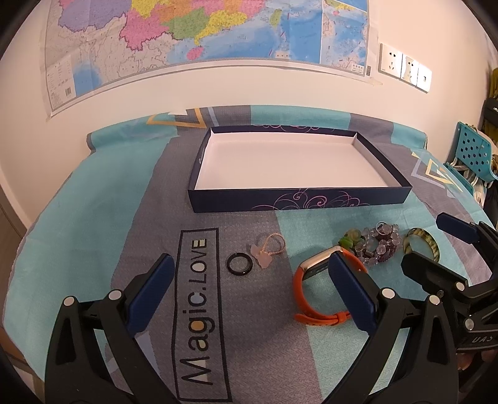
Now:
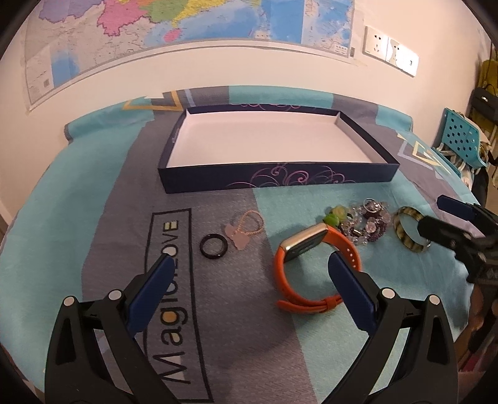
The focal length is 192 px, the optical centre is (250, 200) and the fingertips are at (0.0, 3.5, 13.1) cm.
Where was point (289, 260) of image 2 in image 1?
[307, 279]
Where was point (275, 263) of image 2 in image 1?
[294, 281]
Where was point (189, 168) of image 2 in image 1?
[217, 191]
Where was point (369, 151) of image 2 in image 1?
[384, 173]
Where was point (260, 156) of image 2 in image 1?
[283, 179]
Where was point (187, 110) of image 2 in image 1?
[211, 129]
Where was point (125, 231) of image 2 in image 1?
[154, 246]
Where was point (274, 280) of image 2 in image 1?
[293, 296]
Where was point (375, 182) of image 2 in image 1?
[388, 205]
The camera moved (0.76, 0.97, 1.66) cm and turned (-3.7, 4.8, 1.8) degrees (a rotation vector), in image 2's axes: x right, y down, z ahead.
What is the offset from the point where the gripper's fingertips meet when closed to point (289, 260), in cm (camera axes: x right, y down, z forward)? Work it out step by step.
In image 1: (307, 279)
Lens distortion: small
With the camera's turn undone = (307, 279) rotated by (3.7, -4.8, -1.8) degrees = (291, 262)
Disparity in x = 291 - 289 = 2 px, too small to triangulate
Estimated depth: about 13.9 cm
Right of the camera: about 3.0 cm
Down from the camera: about 4.6 cm
From the fingertips = (right, down, depth) - fingertips = (3.0, 4.6, 13.9) - (0.0, 3.5, 13.1) = (3.0, 1.1, 0.8) cm
If I closed now, would that point be between the fingertips? maybe
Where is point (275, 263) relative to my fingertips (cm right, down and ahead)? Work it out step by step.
In image 1: (294, 281)
Lens distortion: small
With the camera's turn undone = (294, 281) rotated by (3.7, -4.8, -1.8) degrees = (279, 265)
Disparity in x = 279 - 275 = 4 px, too small to triangulate
Estimated depth: about 12.1 cm
Right of the camera: about 1.6 cm
Down from the camera: about 4.2 cm
From the fingertips = (right, down, depth) - fingertips = (1.6, 4.2, 12.1) - (0.0, 3.5, 13.1) = (1.6, 0.7, -1.0) cm
If I closed now, would that point be between the fingertips? yes
